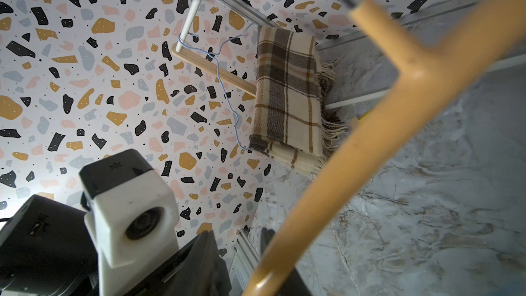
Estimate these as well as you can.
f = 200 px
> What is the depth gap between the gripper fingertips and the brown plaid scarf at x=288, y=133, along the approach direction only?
About 34.9 centimetres.
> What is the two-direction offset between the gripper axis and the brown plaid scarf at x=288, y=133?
The gripper should go 11.5 centimetres right and 13.6 centimetres down.
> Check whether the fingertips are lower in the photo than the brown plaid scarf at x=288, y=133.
Yes.
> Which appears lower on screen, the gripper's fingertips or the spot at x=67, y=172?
In the photo, the gripper's fingertips appear lower than the spot at x=67, y=172.
